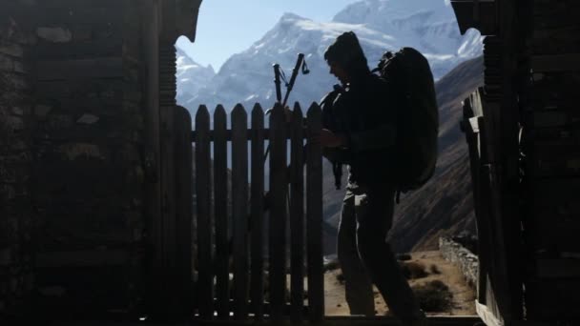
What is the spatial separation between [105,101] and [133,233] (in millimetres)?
1071

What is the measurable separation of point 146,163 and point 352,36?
1976 millimetres

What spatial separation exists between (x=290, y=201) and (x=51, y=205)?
1.92 m

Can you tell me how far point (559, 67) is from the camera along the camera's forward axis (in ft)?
18.0

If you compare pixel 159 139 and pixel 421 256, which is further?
pixel 421 256

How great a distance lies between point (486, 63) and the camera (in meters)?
5.84

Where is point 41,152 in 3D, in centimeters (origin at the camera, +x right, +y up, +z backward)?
(-199, 8, -598)

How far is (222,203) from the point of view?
6.07 meters

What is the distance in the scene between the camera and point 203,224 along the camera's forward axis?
19.8 feet

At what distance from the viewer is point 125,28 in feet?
19.6

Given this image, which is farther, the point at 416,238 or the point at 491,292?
the point at 416,238

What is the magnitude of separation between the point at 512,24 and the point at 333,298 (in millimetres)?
7960

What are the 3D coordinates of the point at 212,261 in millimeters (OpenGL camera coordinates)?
(-636, -808, -6105)

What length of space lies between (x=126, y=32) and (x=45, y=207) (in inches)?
60.7

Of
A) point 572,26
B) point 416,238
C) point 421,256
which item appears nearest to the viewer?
point 572,26

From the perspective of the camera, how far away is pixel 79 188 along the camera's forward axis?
19.6ft

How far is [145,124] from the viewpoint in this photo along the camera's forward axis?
6.12 m

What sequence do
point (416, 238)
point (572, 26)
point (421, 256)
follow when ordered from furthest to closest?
point (416, 238) > point (421, 256) > point (572, 26)

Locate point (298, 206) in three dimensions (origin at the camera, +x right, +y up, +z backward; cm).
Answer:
(6, -34, -589)

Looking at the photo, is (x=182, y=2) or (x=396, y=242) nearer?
(x=182, y=2)

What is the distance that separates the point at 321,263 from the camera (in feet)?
19.5

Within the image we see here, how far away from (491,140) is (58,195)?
136 inches

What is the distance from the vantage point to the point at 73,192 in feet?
19.6
